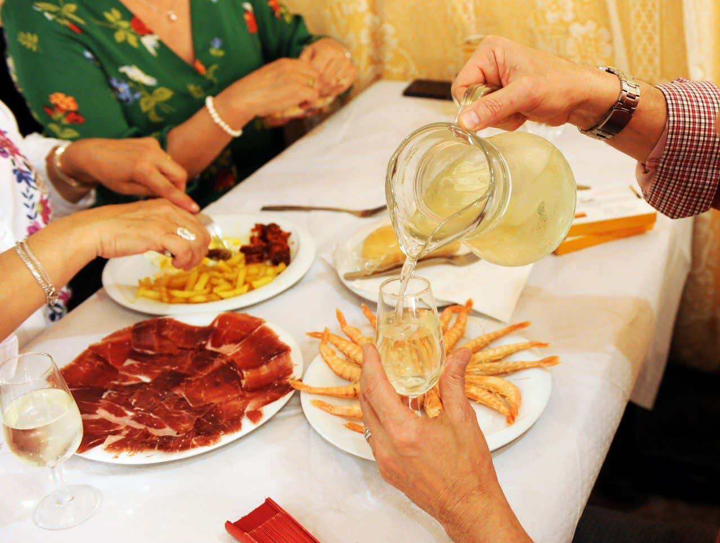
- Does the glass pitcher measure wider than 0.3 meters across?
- no
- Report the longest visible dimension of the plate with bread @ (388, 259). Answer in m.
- Around 0.171 meters long.
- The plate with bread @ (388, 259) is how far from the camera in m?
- Approximately 1.215 meters.
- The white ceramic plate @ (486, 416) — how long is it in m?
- Somewhere around 0.235 meters.
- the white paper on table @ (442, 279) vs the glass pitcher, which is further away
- It would be the white paper on table.
